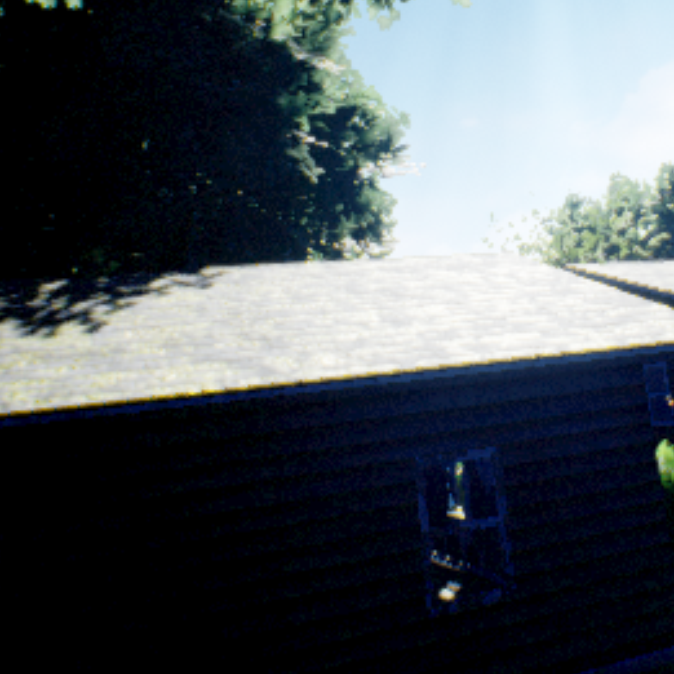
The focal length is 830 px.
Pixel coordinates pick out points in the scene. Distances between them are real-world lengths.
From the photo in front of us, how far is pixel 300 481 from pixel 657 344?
4152mm

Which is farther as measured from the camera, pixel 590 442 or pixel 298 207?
pixel 298 207

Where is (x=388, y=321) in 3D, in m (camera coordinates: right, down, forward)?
(0.67, -0.22, 10.54)

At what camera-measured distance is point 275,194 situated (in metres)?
31.3

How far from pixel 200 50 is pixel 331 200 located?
7.71 metres

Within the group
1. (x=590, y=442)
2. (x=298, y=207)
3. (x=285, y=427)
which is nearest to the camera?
(x=285, y=427)

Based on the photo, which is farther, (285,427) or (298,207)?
(298,207)

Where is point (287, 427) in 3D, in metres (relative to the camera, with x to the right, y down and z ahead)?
(-0.45, 0.89, 9.62)

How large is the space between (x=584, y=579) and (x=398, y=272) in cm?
577

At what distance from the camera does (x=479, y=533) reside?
16534mm

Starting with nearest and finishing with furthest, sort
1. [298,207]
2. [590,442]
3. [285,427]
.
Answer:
[285,427]
[590,442]
[298,207]

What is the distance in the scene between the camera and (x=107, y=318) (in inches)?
442

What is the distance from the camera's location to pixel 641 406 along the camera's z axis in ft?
34.2

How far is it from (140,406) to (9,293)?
5831 millimetres

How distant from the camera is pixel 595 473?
10208mm

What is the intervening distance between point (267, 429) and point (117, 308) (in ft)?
11.0

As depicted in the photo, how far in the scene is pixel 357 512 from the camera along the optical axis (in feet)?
31.7

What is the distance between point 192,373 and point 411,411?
255 cm

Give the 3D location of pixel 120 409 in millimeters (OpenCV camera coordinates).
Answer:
(-1819, 537, 8151)

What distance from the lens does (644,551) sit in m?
10.2

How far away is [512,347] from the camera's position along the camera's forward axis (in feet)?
30.0

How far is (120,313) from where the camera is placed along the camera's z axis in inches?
453
